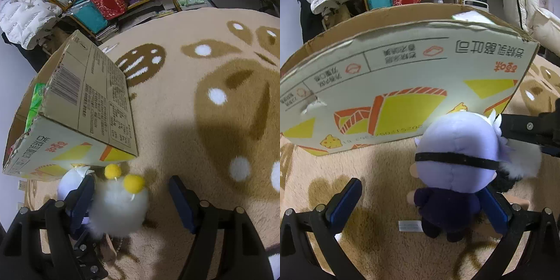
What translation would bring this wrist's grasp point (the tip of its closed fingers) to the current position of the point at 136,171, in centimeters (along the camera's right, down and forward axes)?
(0.4, -0.6, 1.1)

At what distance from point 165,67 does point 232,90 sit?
96 mm

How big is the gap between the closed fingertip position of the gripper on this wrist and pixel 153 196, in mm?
26

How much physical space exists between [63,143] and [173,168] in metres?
0.10

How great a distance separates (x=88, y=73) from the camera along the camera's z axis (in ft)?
0.34

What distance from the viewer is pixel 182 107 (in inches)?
5.32

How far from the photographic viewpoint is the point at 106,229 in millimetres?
99

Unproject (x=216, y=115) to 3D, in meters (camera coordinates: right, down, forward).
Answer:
(0.075, -0.025, 0.114)

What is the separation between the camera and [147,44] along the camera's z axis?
0.21 m

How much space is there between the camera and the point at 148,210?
0.12 metres

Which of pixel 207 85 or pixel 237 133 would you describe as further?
pixel 207 85

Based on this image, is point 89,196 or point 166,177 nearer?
point 89,196

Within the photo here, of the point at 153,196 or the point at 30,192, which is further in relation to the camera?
the point at 30,192

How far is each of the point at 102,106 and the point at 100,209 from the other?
0.302ft

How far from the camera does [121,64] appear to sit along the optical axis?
22.2cm

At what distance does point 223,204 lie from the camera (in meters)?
0.09

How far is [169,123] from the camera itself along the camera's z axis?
13.8 centimetres

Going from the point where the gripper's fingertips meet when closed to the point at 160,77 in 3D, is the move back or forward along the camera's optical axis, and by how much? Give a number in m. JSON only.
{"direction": "forward", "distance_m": 0.036}

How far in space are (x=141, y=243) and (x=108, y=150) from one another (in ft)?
0.33

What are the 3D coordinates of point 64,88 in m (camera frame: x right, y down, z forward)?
(-0.050, -0.035, 0.073)

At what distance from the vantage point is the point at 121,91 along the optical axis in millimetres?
162

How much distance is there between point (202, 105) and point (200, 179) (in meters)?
0.07

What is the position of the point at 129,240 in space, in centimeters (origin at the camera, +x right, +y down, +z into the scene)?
(-0.9, 10.7, 11.3)

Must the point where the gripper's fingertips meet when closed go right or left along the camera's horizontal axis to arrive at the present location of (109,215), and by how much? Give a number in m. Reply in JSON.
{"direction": "left", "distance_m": 0.019}

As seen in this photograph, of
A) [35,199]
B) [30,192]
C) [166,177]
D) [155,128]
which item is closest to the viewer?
[166,177]

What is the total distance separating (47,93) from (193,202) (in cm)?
11.0

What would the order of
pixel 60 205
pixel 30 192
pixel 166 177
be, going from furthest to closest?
pixel 30 192 → pixel 166 177 → pixel 60 205
